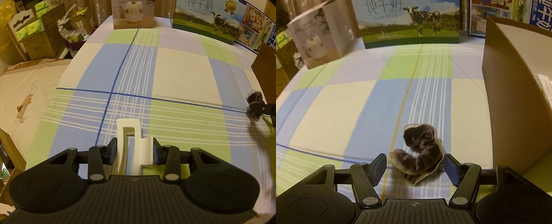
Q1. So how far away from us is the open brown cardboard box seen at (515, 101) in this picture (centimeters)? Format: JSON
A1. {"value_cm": 11.4}

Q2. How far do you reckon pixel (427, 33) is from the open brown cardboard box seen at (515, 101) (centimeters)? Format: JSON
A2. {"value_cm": 32.5}

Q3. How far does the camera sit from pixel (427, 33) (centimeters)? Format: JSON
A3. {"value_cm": 36.6}

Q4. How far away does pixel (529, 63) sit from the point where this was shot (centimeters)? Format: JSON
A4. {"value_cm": 23.7}

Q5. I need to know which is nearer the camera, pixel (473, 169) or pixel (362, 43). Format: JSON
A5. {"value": "pixel (473, 169)"}

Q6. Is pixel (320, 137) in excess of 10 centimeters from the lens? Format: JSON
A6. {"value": true}

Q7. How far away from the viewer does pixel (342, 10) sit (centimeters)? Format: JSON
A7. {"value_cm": 39.3}

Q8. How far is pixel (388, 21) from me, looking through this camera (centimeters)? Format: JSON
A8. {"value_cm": 34.9}

